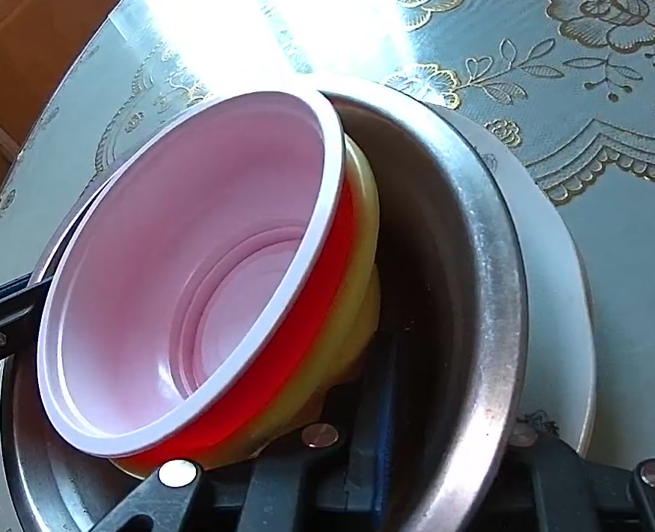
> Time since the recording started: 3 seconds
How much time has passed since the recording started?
3 seconds have passed since the recording started.
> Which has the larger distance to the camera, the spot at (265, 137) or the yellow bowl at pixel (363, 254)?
spot at (265, 137)
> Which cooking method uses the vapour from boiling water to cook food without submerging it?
Steaming
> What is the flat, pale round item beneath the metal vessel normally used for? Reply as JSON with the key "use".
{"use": "serving food"}
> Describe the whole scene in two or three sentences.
A stack of colourful bowls, with a pink one on top and red and yellow ones beneath, sits tilted inside a wide metal vessel. A pale plate lies under it on a shiny table covering decorated with gold floral patterns. Black gripper parts with round metal fasteners show along the bottom and left edges.
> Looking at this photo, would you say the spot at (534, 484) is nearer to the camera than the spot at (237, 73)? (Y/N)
Y
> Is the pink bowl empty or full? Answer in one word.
Empty
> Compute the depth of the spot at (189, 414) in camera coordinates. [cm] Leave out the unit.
8.4
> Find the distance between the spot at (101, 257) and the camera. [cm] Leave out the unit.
15.6
